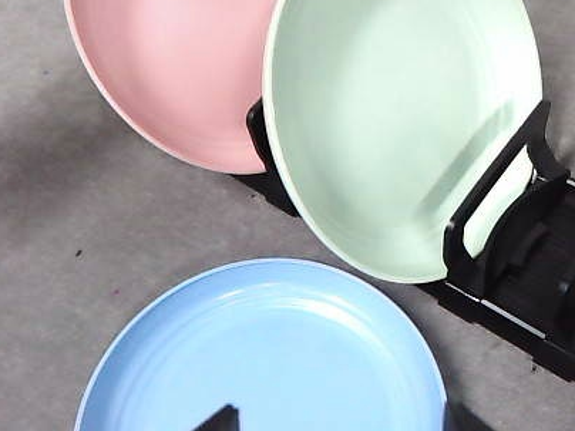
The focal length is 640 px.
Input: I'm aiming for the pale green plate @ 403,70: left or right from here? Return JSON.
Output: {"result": "right"}
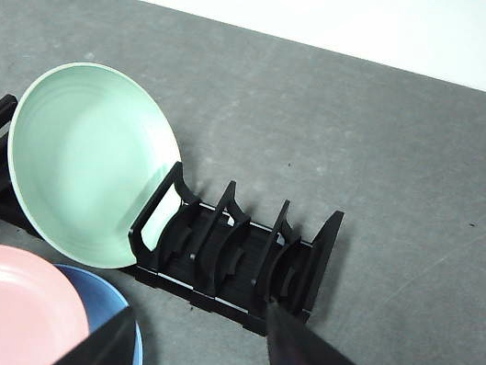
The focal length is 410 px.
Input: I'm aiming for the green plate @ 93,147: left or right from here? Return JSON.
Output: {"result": "left"}
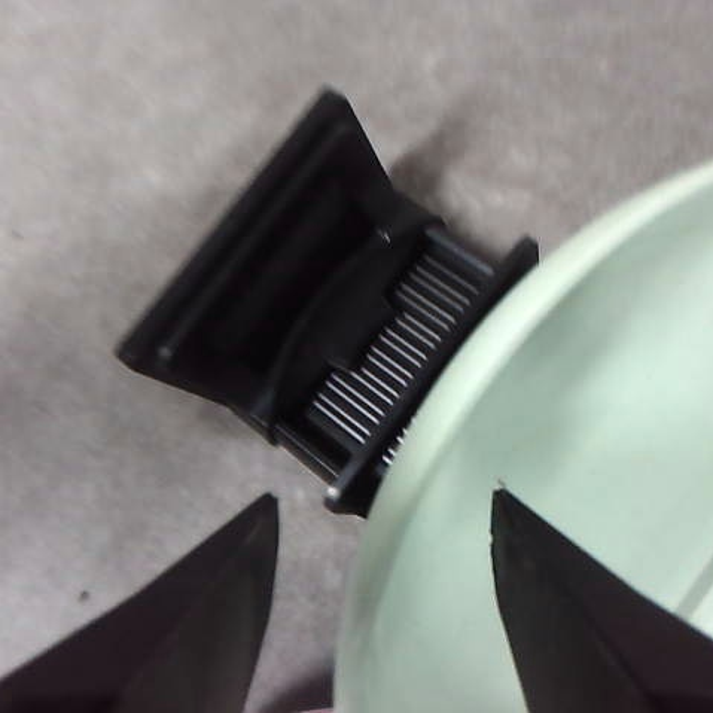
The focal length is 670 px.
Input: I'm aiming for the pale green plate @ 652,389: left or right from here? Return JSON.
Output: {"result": "right"}
